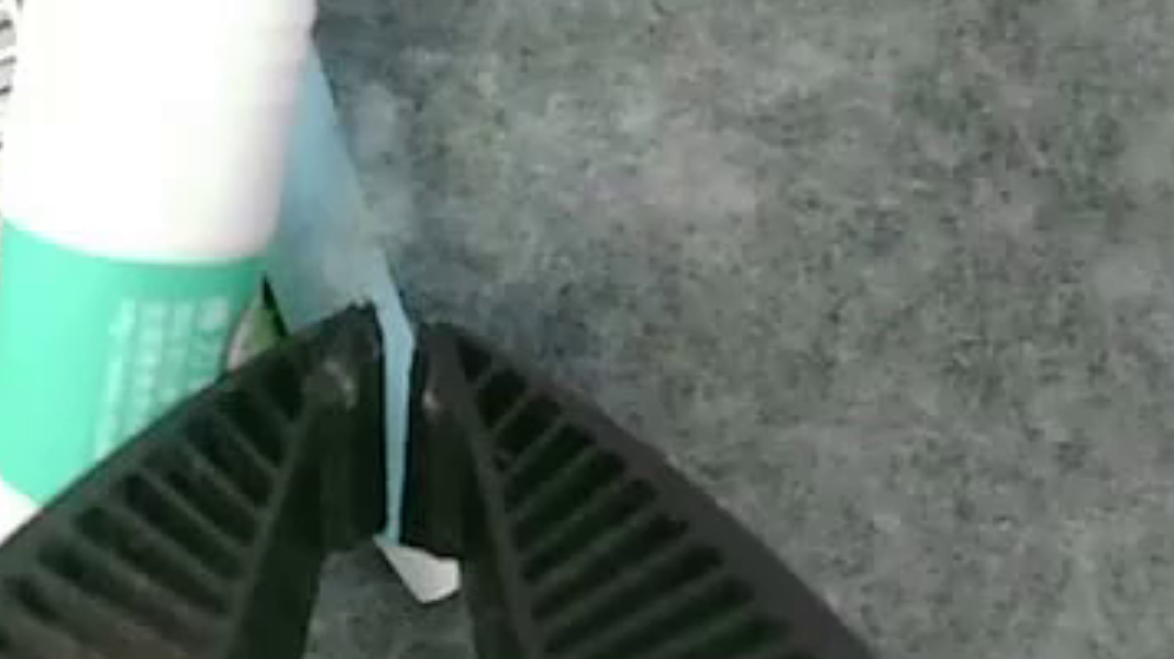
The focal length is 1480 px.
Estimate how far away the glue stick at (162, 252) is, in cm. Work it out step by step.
Real span ~ 1.8 cm
Edges: (2, 230), (263, 267)
Span in the image = sqrt((263 - 2)**2 + (267 - 230)**2) = 264 px
Depth = focal length * real span / span in the image = 1480 * 1.8 / 264 = 10.1 cm
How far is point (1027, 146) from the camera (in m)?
0.145
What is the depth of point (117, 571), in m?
0.095
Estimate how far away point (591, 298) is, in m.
0.139
